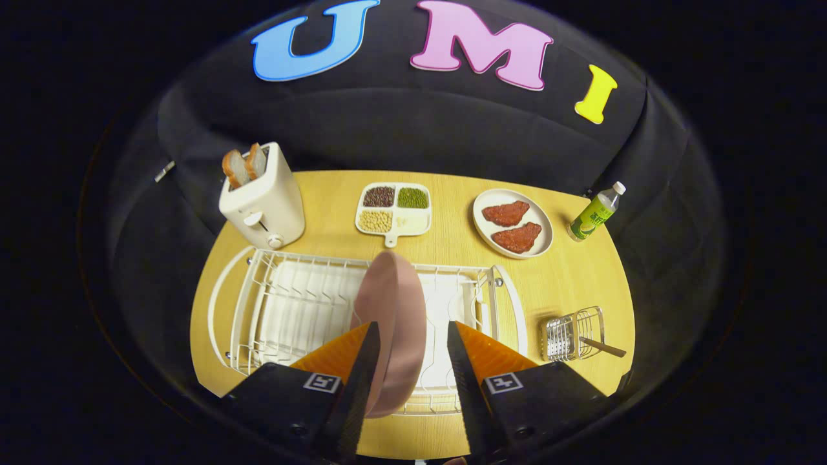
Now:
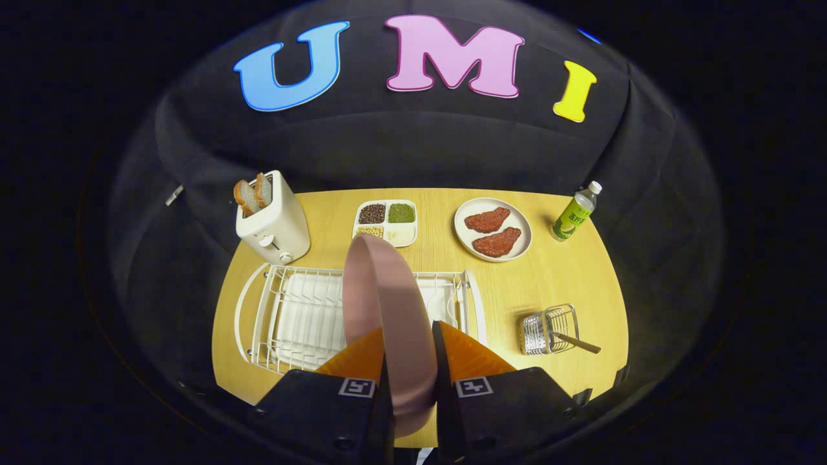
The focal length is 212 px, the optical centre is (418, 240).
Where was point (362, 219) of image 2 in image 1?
[367, 202]
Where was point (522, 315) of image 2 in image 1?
[543, 318]
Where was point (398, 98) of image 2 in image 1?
[419, 77]
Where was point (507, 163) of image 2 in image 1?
[524, 157]
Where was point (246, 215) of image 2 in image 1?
[233, 188]
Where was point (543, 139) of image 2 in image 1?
[562, 136]
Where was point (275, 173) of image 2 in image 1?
[273, 145]
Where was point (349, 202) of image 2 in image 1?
[354, 183]
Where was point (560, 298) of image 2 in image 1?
[579, 301]
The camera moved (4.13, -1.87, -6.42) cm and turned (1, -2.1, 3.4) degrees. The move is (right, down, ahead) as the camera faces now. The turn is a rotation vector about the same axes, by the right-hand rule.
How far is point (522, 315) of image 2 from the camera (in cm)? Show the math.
In image 1: (543, 318)
Lens distortion: too large to triangulate
Depth by eye ≈ 37.5 cm
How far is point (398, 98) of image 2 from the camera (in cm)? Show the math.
In image 1: (419, 77)
Lens distortion: too large to triangulate
Depth by eye ≈ 39.5 cm
